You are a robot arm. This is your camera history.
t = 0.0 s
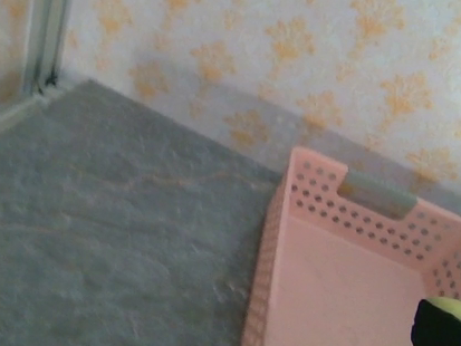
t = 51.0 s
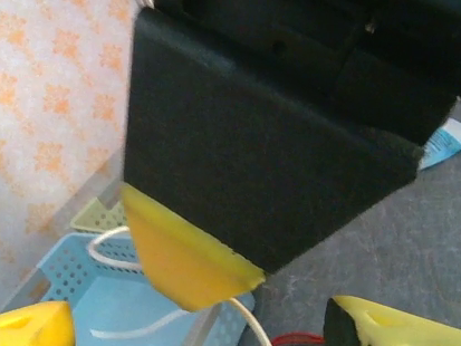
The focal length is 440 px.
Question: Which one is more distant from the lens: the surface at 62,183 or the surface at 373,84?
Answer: surface at 62,183

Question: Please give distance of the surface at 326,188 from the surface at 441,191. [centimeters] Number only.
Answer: 49.1

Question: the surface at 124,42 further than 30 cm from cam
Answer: Yes.

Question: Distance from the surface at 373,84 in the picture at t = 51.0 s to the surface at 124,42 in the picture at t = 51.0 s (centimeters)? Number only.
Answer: 78.0

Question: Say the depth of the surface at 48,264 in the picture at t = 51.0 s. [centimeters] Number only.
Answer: 56.9

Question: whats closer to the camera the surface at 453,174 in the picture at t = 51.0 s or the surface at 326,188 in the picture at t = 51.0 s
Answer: surface at 326,188 in the picture at t = 51.0 s

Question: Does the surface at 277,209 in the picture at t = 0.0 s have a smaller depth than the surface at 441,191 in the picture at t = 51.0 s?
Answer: Yes.

